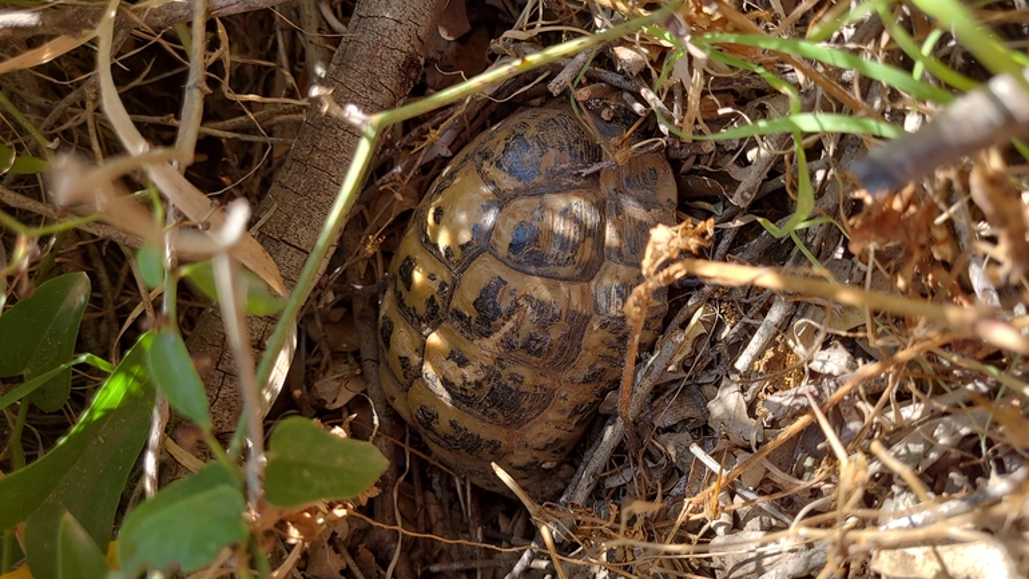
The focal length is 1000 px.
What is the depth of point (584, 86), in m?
0.40
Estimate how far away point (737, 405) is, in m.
0.36
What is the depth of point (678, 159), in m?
0.41
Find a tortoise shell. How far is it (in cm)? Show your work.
Pixel: (519, 296)
Edge pixels: (460, 472), (577, 119)
Span in pixels = sqrt((577 - 460)^2 + (472 - 119)^2) = 372 px
Physical span ≈ 14.5 cm
Depth = focal length * physical span / span in pixels = 1000 * 14.5 / 372 = 39.0 cm
